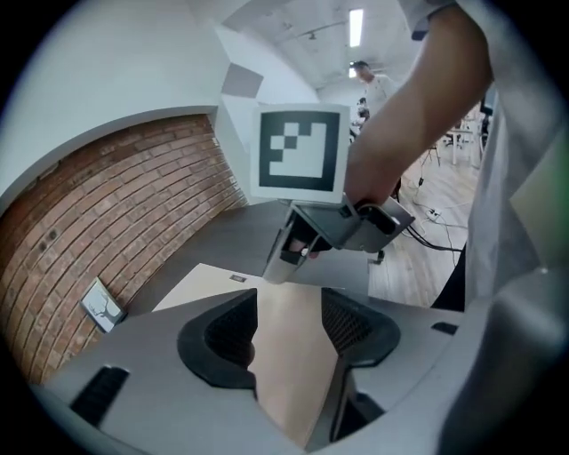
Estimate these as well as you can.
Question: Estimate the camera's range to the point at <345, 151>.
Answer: roughly 9 cm

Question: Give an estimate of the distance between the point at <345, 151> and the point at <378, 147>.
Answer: roughly 5 cm

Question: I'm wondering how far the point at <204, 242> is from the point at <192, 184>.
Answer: roughly 39 cm

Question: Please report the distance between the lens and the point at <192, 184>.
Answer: roughly 66 cm

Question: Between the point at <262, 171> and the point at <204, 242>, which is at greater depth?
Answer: the point at <204, 242>

